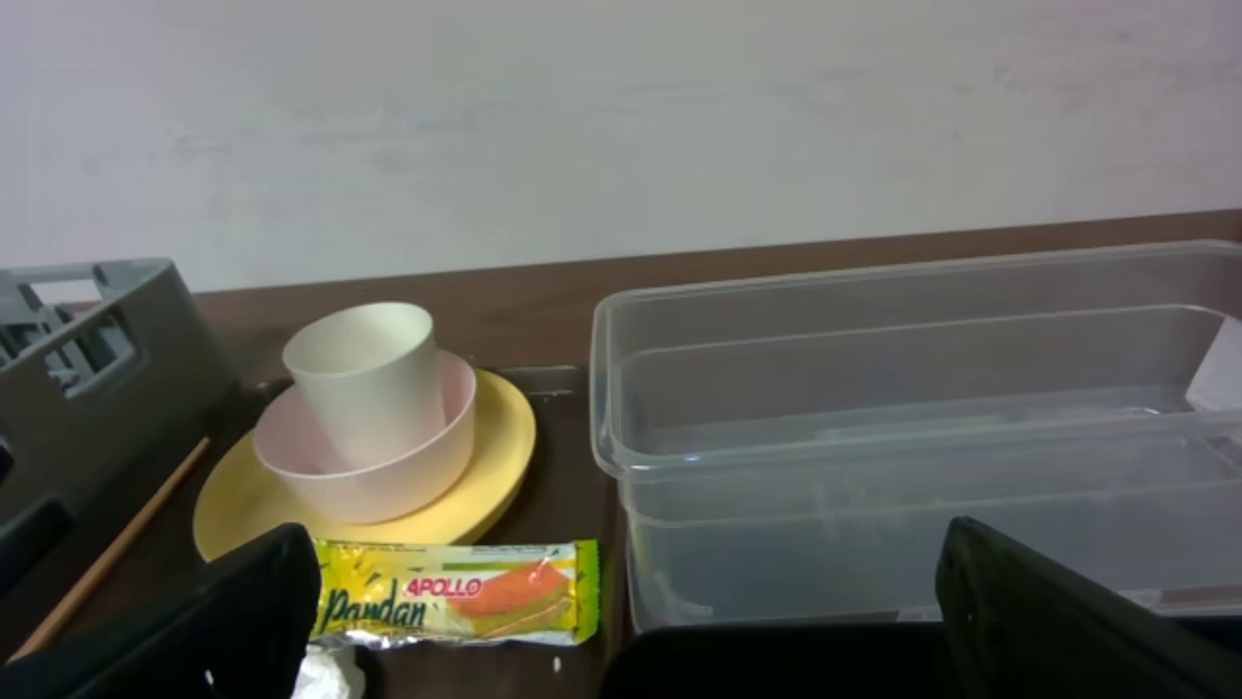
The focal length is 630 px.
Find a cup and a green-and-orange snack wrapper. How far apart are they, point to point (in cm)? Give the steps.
Cup: pixel (377, 336), depth ≈ 34.8 cm
Green-and-orange snack wrapper: pixel (402, 593), depth ≈ 26.9 cm
Offset across the image ≈ 11.8 cm
Depth offset = 34.8 − 26.9 = 7.9 cm
Total distance = √(offset across the image² + depth offset²) = √(11.8² + 7.9²) = 14.2 cm
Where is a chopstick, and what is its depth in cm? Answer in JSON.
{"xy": [119, 546], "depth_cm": 33.2}
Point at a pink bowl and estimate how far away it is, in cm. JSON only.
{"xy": [359, 496], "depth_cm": 31.3}
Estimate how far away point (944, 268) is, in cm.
31.1
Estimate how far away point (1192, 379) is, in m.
0.327
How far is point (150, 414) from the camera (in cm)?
40.1
